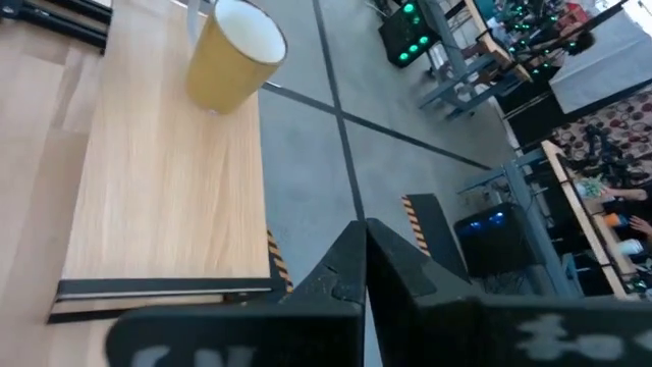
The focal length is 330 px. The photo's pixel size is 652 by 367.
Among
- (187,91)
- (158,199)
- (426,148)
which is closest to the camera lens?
(158,199)

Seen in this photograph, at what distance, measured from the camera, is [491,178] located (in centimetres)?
282.4

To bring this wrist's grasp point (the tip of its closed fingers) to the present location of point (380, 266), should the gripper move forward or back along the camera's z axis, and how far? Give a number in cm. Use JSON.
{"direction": "back", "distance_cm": 2.9}

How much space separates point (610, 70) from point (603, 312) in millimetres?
5450

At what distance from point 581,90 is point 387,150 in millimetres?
3399

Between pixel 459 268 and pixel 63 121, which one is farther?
pixel 459 268

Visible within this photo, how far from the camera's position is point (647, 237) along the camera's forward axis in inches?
90.30

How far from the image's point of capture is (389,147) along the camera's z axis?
8.580 ft

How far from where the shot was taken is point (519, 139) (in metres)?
4.796

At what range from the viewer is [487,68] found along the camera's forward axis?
3028 mm

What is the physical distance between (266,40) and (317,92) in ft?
6.503

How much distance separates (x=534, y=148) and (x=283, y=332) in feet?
18.099

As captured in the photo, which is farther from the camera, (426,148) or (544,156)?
(426,148)

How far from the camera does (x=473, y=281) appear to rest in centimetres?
254.7

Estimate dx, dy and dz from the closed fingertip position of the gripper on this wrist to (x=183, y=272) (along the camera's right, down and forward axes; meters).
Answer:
(-0.152, 0.073, 0.223)

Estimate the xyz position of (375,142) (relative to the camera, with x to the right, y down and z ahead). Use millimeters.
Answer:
(388, -299, 2515)

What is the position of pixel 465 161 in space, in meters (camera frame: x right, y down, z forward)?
(1.462, -0.207, 3.425)

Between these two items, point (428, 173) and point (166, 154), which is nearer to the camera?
point (166, 154)

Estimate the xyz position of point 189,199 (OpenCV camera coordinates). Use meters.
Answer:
(-0.149, 0.020, 0.368)

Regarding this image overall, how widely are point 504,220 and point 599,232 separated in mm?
571

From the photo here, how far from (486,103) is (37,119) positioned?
520.0 cm

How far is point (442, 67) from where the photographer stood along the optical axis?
3.247 metres

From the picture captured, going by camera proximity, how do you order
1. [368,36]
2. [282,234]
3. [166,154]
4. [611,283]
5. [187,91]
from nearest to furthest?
[166,154] → [187,91] → [282,234] → [611,283] → [368,36]

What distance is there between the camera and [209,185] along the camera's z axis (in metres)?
0.391

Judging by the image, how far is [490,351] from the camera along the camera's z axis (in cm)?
3.6

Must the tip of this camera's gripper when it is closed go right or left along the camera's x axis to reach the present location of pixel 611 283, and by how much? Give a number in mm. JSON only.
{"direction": "right", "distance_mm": 1803}

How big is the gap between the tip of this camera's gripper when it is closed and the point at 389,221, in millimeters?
2163
